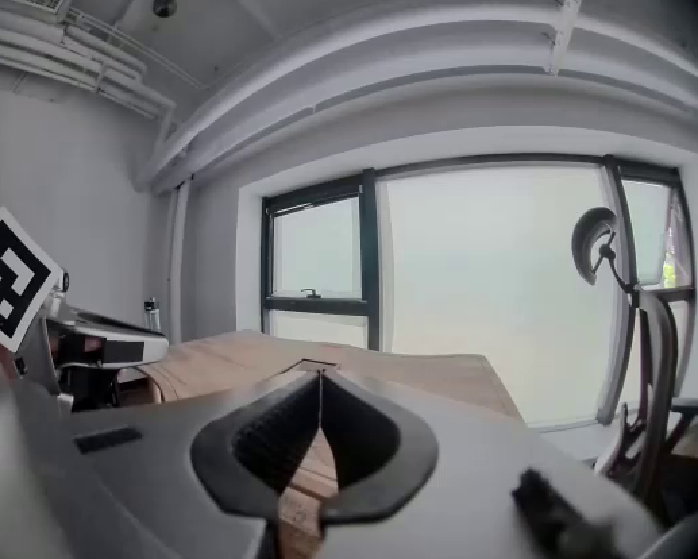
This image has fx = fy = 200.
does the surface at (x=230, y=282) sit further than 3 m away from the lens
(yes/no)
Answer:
no
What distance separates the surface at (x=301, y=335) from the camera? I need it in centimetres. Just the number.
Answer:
152.3
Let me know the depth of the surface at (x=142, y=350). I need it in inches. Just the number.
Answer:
4.8
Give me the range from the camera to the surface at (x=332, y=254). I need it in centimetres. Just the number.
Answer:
144.4
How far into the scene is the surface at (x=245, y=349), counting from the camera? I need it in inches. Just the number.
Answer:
35.2
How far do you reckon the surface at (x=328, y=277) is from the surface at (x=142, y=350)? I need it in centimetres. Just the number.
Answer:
134.0
